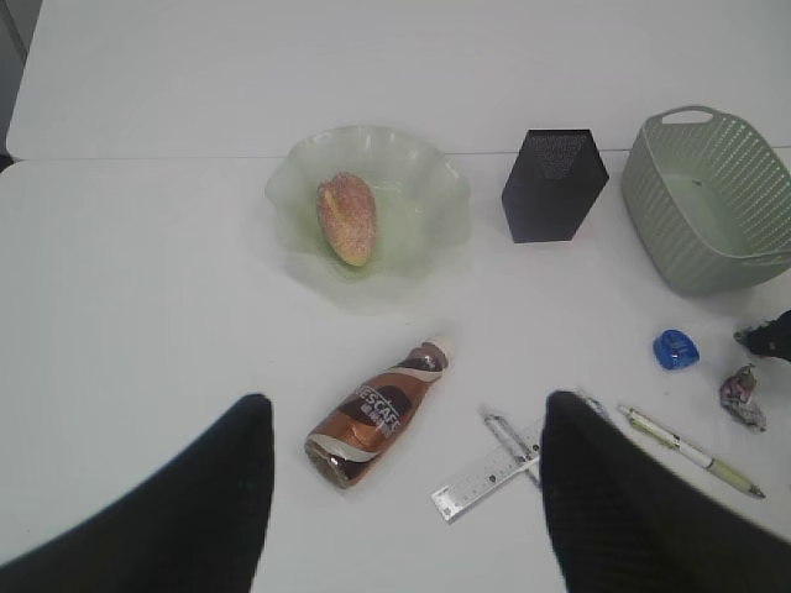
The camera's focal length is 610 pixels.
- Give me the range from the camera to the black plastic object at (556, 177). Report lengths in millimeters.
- 702 millimeters
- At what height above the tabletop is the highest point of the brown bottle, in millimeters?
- 59 millimeters
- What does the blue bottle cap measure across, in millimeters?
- 39 millimeters
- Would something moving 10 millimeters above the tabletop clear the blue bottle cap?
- no
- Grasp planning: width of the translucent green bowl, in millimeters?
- 212 millimeters
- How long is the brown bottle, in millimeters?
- 165 millimeters
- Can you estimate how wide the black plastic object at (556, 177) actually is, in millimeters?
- 112 millimeters
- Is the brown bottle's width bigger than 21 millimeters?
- yes
